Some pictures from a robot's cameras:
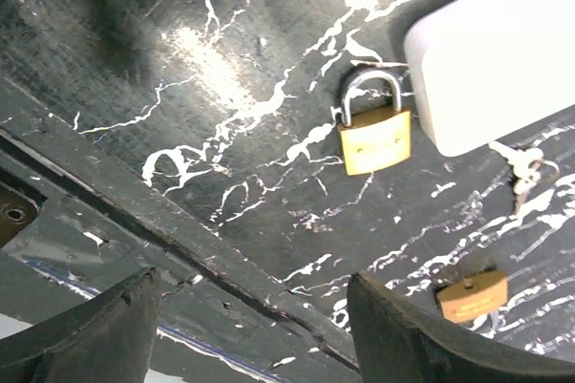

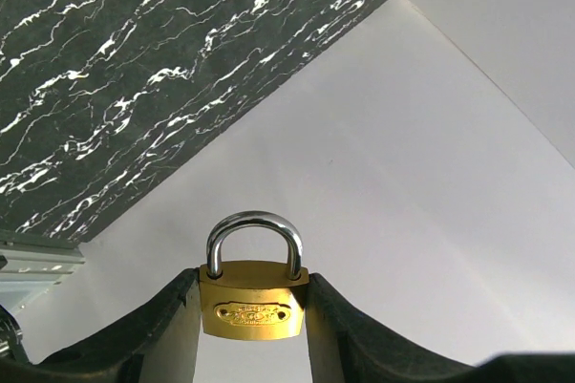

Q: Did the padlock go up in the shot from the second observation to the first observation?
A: Yes
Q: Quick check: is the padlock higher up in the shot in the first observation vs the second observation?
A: Yes
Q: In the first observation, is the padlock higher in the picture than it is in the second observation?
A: Yes
